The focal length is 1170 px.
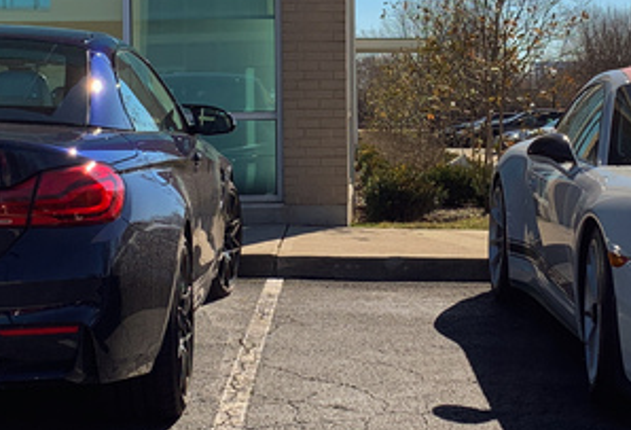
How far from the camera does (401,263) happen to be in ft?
26.0

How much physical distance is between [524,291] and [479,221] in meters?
5.18

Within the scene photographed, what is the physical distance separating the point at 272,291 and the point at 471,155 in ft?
26.1

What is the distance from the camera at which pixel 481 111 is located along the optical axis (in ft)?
49.2

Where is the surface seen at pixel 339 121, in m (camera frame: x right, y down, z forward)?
(0.21, -0.78, 9.80)

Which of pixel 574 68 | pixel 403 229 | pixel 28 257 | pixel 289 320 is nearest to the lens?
pixel 28 257

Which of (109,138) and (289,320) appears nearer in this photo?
(109,138)

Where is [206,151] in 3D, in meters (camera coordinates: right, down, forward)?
(-0.52, -0.31, 5.67)

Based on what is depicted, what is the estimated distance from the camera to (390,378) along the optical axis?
198 inches

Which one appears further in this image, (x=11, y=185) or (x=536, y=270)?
(x=536, y=270)

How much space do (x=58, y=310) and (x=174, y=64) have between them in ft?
22.0

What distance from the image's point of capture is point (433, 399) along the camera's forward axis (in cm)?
468

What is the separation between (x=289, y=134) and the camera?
987 centimetres

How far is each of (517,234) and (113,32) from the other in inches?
192

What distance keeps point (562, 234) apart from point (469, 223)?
6048mm

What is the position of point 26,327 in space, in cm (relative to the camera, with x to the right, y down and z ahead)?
(-83, 32, 346)

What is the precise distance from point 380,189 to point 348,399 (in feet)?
22.2

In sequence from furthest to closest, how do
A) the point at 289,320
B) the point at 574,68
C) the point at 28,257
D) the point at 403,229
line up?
the point at 574,68 → the point at 403,229 → the point at 289,320 → the point at 28,257

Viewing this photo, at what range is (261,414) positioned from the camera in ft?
14.7

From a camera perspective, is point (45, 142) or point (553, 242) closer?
point (45, 142)

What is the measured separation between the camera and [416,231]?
9.38 metres

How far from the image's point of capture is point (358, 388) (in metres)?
4.85

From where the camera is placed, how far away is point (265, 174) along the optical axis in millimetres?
10044
